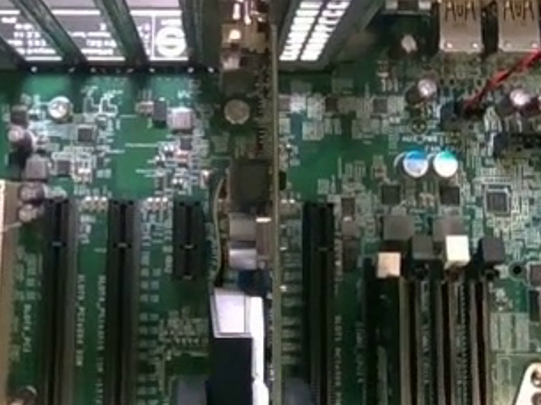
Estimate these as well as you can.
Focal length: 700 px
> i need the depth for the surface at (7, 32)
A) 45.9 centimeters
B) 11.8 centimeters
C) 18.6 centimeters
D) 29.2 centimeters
C)
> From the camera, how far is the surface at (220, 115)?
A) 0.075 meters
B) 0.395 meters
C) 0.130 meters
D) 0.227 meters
D)
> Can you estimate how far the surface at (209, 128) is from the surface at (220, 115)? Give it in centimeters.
0.5 centimeters
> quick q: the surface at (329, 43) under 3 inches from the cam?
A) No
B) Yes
A)
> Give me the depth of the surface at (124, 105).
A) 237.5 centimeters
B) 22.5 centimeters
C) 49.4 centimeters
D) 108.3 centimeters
B)
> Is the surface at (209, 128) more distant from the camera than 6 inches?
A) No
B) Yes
B)
